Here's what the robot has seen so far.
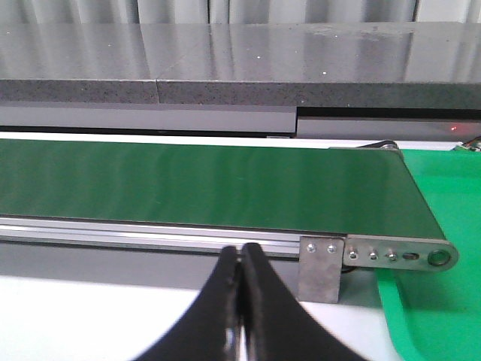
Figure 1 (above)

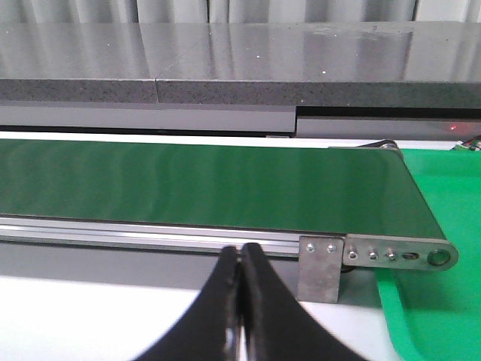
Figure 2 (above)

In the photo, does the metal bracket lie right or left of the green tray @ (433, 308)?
Left
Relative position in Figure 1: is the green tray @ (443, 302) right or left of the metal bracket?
Right
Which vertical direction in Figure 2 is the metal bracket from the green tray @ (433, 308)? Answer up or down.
Up
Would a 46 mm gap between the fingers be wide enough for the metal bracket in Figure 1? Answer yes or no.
Yes
